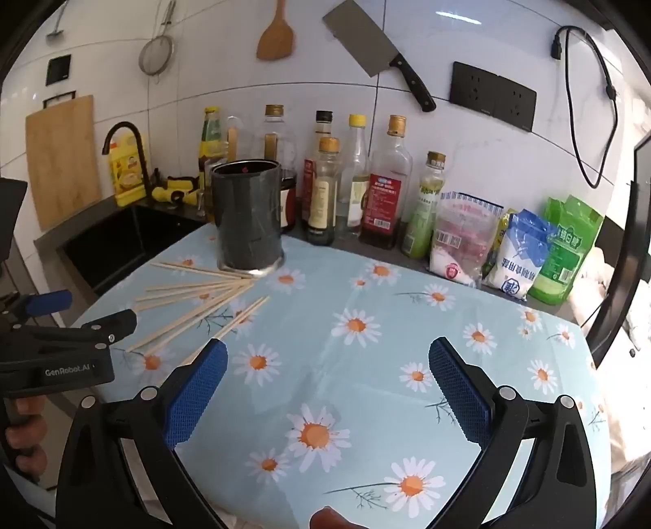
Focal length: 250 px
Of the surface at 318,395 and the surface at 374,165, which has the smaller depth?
the surface at 318,395
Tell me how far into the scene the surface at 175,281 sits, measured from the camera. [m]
about 0.356 m
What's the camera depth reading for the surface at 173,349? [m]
about 0.254 m
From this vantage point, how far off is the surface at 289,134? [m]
about 0.415 m
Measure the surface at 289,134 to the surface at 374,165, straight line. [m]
about 0.170 m
